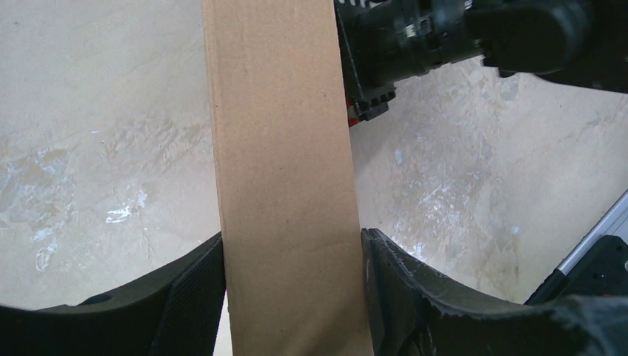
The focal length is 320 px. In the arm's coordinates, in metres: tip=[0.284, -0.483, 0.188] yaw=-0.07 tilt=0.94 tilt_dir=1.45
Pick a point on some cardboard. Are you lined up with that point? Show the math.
Cardboard: at (282, 153)
Spot straight below the gripper: (301, 233)
Gap right in the image ≈ -0.009 m
Gap up in the image ≈ 0.033 m
Image right, in the arm's axes = (cos(yaw), sin(yaw)) = (cos(-0.07), sin(-0.07)) = (0.998, -0.070)
Image up, in the arm's axes = (-sin(yaw), cos(yaw)) = (0.070, 0.998)
Move = gap right × image right + gap up × image up = -0.009 × (0.998, -0.070) + 0.033 × (0.070, 0.998) = (-0.007, 0.034) m
Target = tip + move = (0.284, -0.483) + (-0.007, 0.034) = (0.277, -0.449) m
Length of the move = √((-0.007)² + 0.034²) = 0.035 m
Lined up (within 0.02 m)? 0.035 ≥ 0.02, so no
